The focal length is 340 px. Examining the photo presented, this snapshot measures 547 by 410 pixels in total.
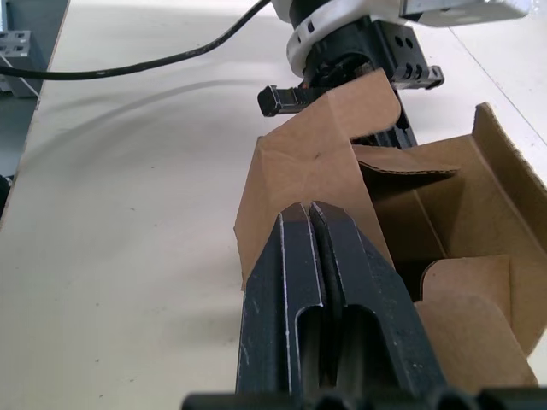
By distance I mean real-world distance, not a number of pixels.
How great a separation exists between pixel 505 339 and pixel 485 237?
0.038 meters

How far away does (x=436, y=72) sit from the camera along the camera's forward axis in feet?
0.597

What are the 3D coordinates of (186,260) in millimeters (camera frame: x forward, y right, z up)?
(172, -45, -29)

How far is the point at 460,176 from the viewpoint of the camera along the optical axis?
121 mm

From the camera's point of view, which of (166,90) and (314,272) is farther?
(166,90)

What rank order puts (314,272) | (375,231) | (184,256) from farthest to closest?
(184,256)
(375,231)
(314,272)

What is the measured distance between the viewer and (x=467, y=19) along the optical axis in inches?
5.94

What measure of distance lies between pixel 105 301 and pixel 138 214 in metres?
0.048

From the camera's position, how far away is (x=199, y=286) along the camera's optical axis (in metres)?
0.165

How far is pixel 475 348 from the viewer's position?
0.079 metres

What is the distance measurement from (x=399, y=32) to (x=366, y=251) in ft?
0.447

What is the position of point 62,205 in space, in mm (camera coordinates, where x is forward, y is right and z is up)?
(182, -115, -1)

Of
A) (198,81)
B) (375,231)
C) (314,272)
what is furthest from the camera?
(198,81)

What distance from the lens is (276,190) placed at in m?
0.113

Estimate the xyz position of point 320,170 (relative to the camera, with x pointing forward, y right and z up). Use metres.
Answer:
(0.112, 0.015, 0.011)

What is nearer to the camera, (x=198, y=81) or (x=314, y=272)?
(x=314, y=272)

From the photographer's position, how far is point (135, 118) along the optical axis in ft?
0.717

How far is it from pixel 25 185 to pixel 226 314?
0.135m

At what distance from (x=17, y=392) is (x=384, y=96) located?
7.31 inches

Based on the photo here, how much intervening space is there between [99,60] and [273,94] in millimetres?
166

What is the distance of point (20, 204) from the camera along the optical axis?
180 mm

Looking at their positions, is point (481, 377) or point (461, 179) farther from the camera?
point (461, 179)

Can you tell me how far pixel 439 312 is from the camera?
0.081 metres
